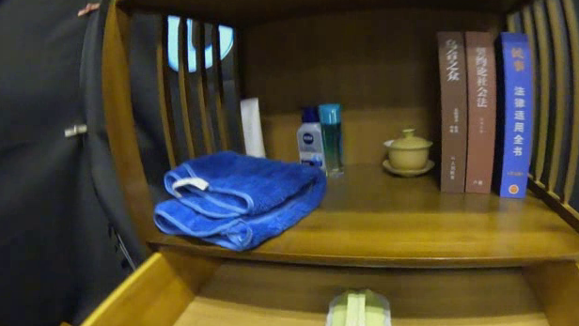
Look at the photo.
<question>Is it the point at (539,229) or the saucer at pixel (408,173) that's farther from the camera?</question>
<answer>Farther: the saucer at pixel (408,173)</answer>
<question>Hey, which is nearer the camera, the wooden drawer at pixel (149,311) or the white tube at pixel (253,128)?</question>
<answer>The nearer one is the wooden drawer.</answer>
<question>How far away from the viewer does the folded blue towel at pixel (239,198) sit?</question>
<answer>Around 34.4 cm.</answer>
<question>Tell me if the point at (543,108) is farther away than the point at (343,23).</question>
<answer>no</answer>
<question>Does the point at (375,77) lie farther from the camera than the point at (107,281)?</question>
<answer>no</answer>
